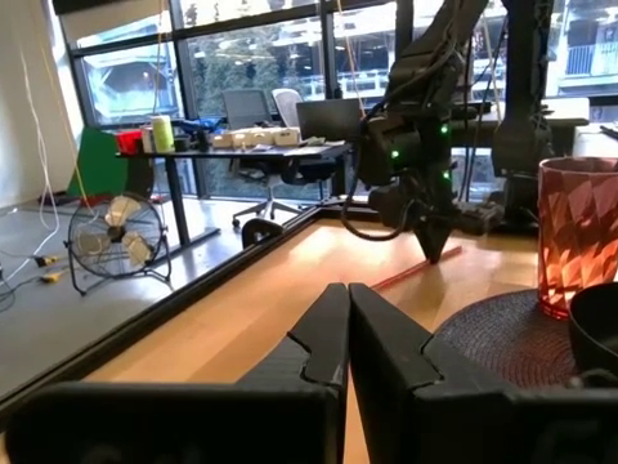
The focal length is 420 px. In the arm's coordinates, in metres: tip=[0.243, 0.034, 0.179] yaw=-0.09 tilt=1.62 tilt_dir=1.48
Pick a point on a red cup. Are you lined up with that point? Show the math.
Red cup: pixel (583, 232)
Where the gripper would land if it went straight down: below the picture
Offset right in the picture: about 0.268 m
Offset up in the picture: about 0.298 m
Picture right, in the arm's axes = (cos(yaw), sin(yaw)) = (cos(-0.09), sin(-0.09)) = (0.996, -0.090)
Picture up, in the arm's axes = (-sin(yaw), cos(yaw)) = (0.090, 0.996)
Move = offset right * picture right + offset up * picture up = 0.268 * (0.996, -0.090) + 0.298 * (0.090, 0.996) = (0.294, 0.273) m
New position = tip + move = (0.243, 0.034) + (0.294, 0.273) = (0.537, 0.307) m
Distance to move = sqrt(0.294^2 + 0.273^2) = 0.401 m
Lined up (within 0.02 m)? 0.401 >= 0.02, so no
